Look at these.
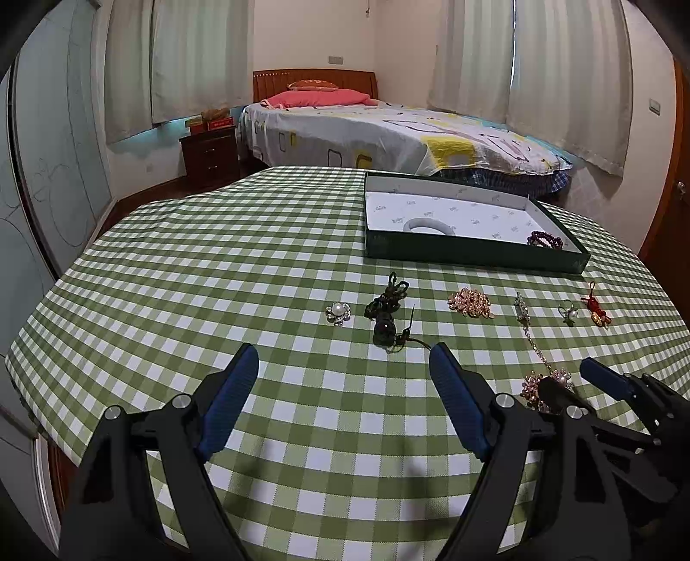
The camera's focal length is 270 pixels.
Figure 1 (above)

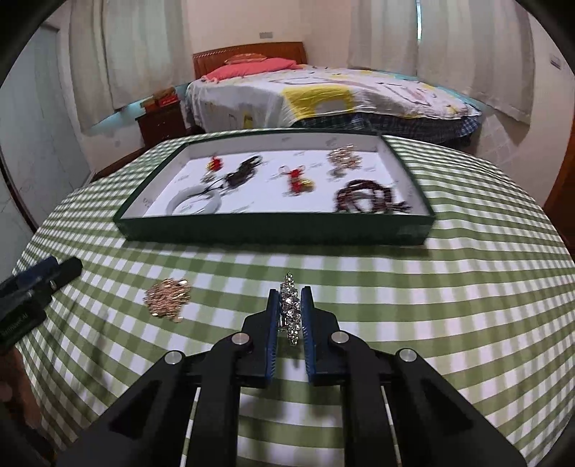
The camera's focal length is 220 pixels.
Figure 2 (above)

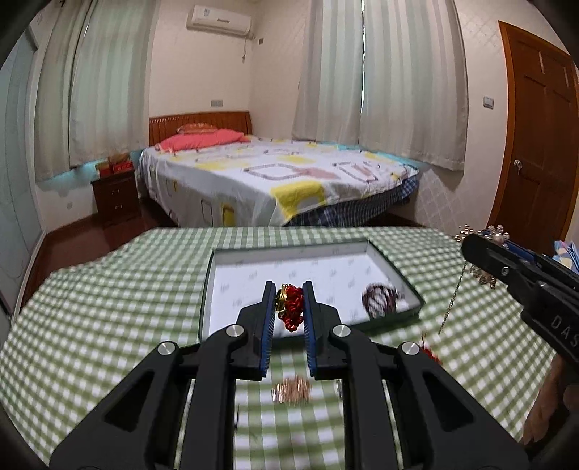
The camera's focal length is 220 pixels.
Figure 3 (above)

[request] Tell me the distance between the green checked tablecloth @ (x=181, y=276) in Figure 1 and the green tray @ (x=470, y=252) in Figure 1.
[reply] About 32.4 centimetres apart.
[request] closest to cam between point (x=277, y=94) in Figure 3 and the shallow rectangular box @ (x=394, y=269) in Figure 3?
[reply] The shallow rectangular box @ (x=394, y=269) in Figure 3 is closer.
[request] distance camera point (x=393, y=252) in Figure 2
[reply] About 17.8 centimetres from the camera.
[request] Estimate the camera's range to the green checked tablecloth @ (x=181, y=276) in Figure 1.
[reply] 25.9 centimetres from the camera.
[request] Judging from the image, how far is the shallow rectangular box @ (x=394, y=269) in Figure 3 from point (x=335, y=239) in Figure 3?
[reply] Looks like 21.3 centimetres.
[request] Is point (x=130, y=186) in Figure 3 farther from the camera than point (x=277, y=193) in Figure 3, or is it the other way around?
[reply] Point (x=130, y=186) in Figure 3 is farther.
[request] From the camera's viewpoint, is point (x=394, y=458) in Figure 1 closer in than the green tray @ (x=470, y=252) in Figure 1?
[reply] yes
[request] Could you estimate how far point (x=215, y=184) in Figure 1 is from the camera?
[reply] Its depth is about 191.0 centimetres.
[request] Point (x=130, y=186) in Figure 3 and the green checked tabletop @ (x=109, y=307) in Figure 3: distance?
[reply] 188.1 centimetres or so.
